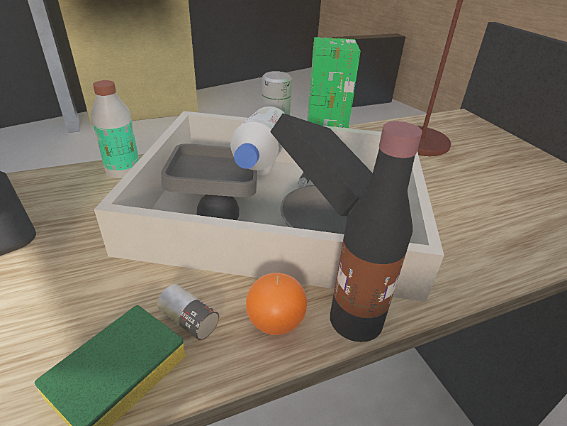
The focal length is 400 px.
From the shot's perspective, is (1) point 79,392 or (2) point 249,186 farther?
(2) point 249,186

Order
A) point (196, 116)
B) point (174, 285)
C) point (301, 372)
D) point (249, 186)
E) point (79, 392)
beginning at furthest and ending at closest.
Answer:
point (196, 116), point (249, 186), point (174, 285), point (301, 372), point (79, 392)

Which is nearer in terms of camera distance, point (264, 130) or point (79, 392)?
point (79, 392)

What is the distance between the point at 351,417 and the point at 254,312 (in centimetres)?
95.2

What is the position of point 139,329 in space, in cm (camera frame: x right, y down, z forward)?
(-14.2, 11.4, 38.9)

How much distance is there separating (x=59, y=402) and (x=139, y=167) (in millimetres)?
306

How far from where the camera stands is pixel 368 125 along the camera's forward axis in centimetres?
87.1

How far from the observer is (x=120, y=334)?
1.258ft

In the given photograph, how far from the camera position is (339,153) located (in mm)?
525

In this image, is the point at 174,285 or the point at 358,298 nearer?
the point at 358,298

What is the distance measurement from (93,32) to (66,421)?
2.545 metres

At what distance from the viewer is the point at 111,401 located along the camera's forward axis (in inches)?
13.03

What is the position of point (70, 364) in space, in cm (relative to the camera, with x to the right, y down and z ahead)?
(-19.1, 13.6, 35.6)

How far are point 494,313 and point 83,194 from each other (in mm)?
602

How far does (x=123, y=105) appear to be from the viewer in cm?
61.2

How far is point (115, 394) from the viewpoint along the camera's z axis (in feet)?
1.102

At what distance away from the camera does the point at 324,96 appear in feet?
2.150

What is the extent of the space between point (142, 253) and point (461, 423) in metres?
1.131

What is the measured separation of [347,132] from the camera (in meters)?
0.665

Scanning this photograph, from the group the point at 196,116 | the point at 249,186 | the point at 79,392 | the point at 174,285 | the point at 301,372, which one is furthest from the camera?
the point at 196,116

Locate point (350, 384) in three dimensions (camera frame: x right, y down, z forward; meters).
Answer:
(0.212, 0.542, 1.254)

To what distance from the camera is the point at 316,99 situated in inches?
25.95

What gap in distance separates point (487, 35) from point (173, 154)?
2.441ft
